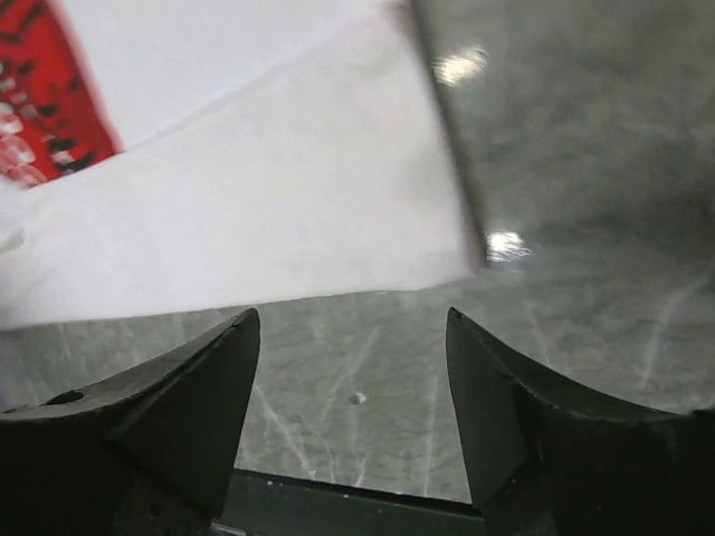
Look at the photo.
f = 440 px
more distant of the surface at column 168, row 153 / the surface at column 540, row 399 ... The surface at column 168, row 153.
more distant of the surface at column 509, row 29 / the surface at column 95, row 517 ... The surface at column 509, row 29.
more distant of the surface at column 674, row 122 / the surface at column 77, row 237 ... The surface at column 77, row 237.
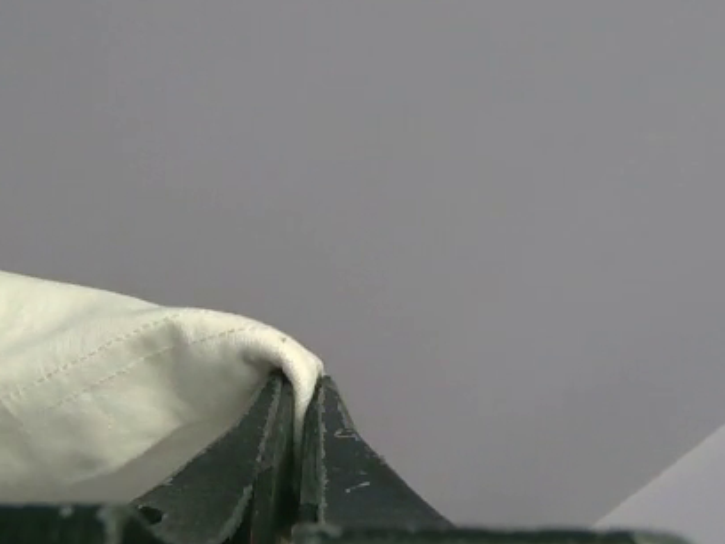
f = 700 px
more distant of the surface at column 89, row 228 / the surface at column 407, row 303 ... The surface at column 407, row 303.
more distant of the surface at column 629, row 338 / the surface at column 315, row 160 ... The surface at column 629, row 338.
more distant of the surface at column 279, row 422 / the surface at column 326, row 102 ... The surface at column 326, row 102.
